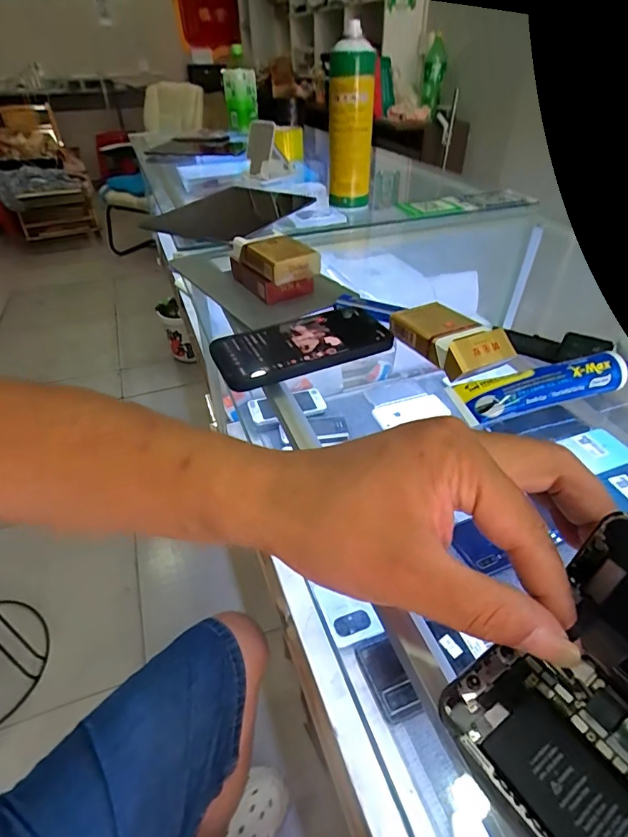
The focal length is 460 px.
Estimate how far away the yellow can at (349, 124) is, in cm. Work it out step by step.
Opposite edges: (352, 18), (352, 208)
True size ≈ 28.8 cm
Size in pixels = 208 - 18 = 190 px
Distance from the camera = focal length * true size / size in pixels = 460 * 28.8 / 190 = 69.7 cm
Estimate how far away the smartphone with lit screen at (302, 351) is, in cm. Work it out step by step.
Opposite edges: (218, 370), (385, 327)
True size ≈ 14.8 cm
Size in pixels = sqrt((385 - 218)^2 + (370 - 327)^2) = 172 px
Distance from the camera = focal length * true size / size in pixels = 460 * 14.8 / 172 = 39.6 cm
